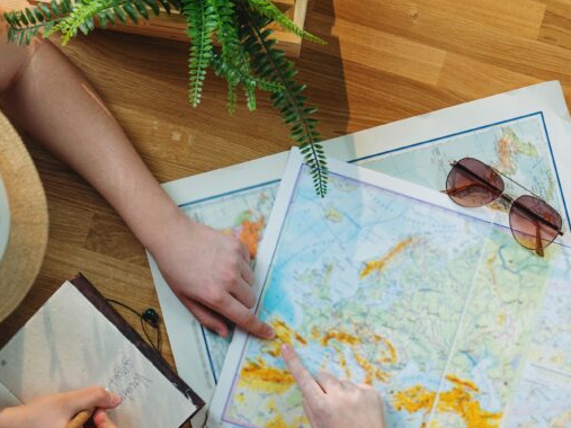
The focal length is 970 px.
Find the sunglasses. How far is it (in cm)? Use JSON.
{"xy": [491, 190], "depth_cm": 113.9}
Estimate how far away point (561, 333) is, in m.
1.141
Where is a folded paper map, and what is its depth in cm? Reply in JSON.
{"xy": [462, 346], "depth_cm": 113.9}
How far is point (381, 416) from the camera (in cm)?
111.0
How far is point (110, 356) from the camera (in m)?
1.122
